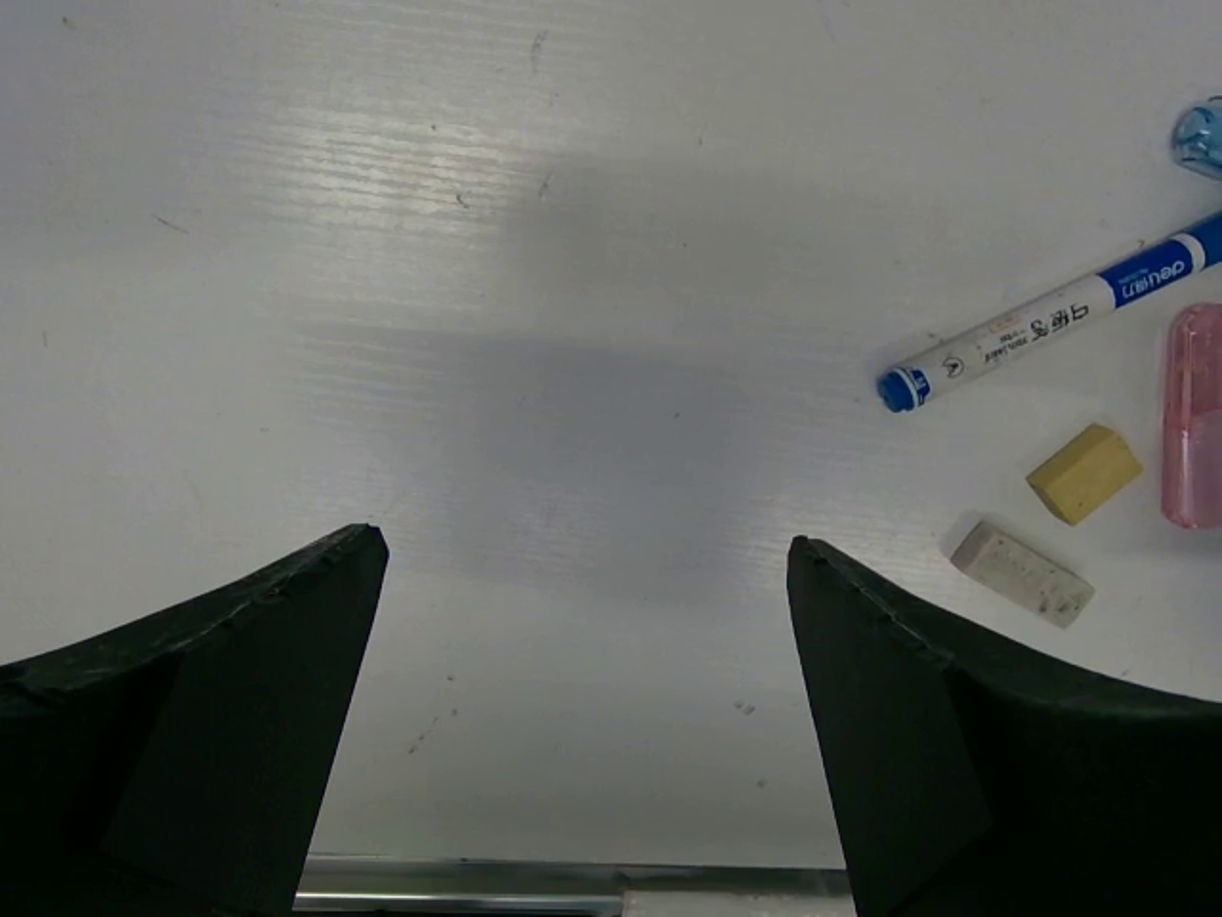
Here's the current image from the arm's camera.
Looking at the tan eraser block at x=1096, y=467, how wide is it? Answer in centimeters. 3.4 cm
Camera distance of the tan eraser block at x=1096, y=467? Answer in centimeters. 27.0 cm
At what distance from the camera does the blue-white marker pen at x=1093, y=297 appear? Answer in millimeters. 248 mm
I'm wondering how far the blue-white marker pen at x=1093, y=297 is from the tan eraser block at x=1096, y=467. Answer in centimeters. 6.3 cm
